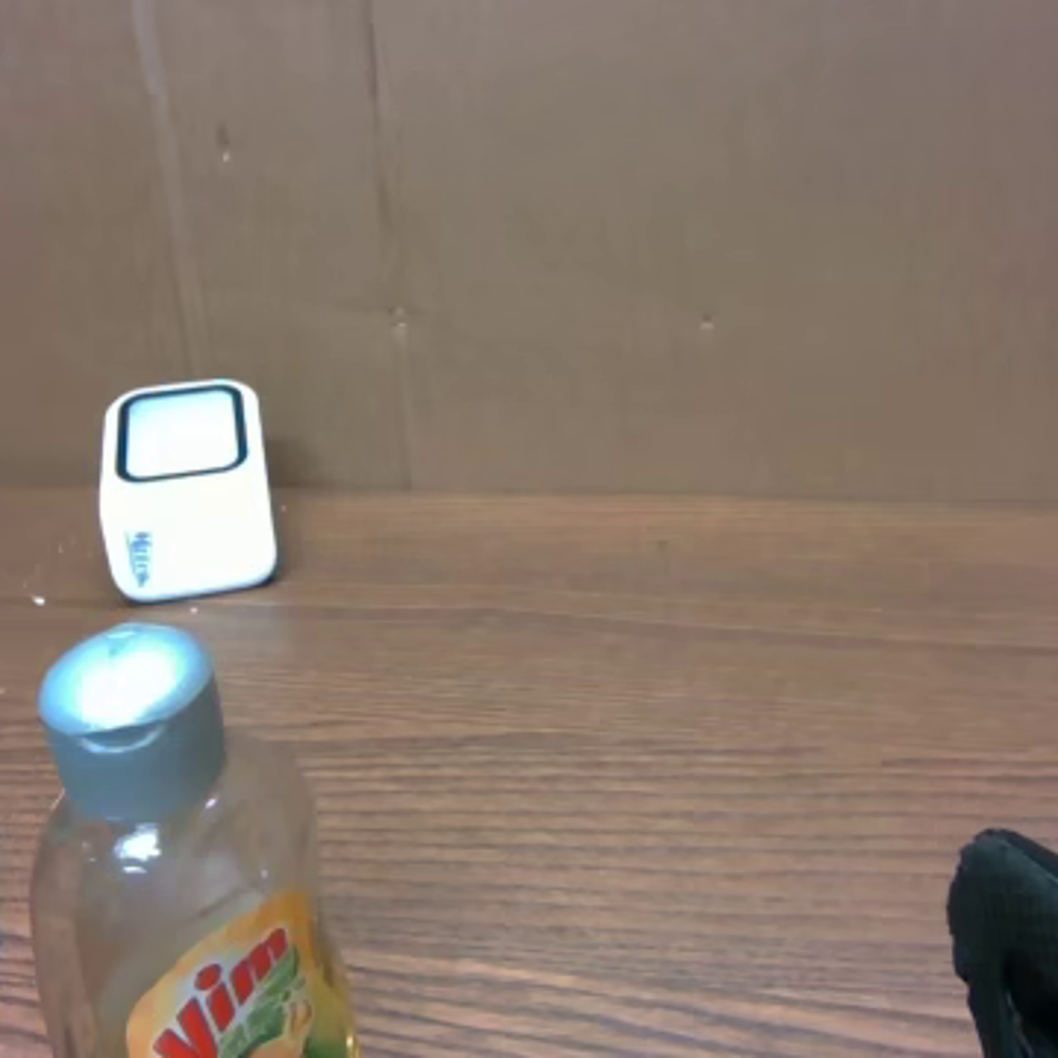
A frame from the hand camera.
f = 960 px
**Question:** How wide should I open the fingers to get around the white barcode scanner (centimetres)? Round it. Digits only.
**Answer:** 9

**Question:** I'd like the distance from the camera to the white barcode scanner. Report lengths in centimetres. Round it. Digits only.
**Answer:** 51

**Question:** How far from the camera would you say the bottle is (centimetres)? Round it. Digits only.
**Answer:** 18

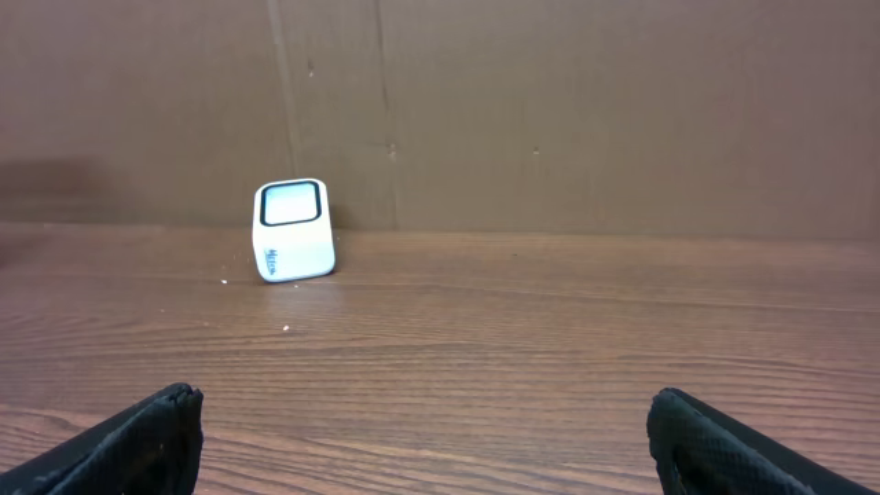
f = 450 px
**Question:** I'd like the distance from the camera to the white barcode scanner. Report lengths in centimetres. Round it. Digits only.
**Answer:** 51

